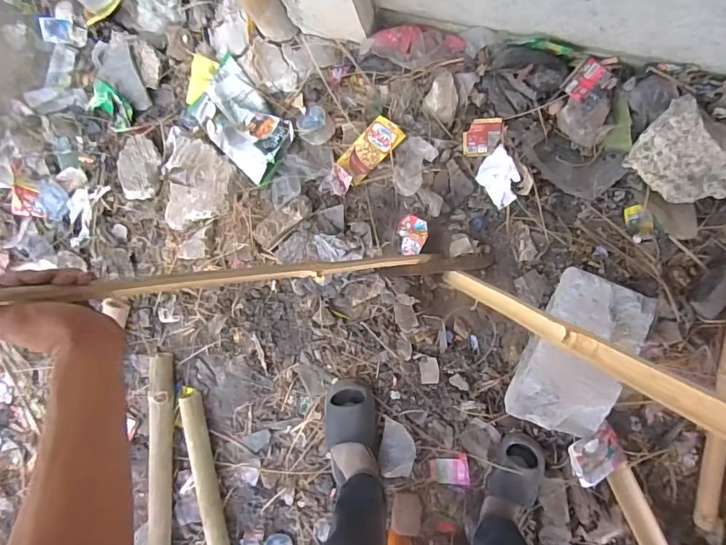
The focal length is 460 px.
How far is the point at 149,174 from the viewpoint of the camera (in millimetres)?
1185

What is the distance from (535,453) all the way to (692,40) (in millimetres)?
914

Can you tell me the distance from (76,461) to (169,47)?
43.42 inches

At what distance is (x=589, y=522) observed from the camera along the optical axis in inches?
41.33

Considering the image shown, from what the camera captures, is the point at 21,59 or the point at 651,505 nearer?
the point at 651,505

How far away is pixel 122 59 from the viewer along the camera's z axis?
1203 mm

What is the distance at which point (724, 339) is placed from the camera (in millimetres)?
954

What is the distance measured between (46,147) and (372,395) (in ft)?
3.440

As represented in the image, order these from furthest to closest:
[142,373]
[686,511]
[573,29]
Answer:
1. [142,373]
2. [686,511]
3. [573,29]

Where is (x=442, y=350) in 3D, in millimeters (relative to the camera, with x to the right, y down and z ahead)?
(194, 187, 1100)

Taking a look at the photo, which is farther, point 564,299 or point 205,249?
point 205,249

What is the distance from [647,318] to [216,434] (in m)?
1.057

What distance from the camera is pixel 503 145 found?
102.7 cm

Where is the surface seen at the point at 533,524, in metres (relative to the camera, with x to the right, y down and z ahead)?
(0.412, 0.606, 1.084)

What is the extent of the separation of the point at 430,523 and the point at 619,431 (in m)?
0.505

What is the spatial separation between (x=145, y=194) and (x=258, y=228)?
0.305 meters

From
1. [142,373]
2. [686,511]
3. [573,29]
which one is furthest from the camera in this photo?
[142,373]

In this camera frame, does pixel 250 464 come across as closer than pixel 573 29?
No

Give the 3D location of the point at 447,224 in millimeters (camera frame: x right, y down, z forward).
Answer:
(200, -111, 1076)

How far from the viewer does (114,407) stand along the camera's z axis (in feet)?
1.421

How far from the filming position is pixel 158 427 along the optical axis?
1.177m

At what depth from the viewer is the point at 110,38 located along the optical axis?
1.214 metres

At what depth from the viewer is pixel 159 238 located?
1232 millimetres
